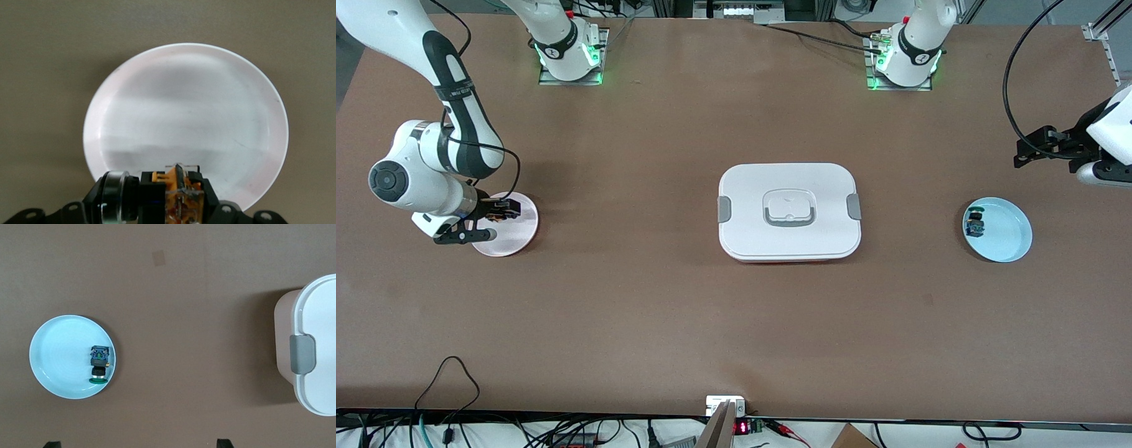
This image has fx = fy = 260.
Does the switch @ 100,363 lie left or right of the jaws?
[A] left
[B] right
A
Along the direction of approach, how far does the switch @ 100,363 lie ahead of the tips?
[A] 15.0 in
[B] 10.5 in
A
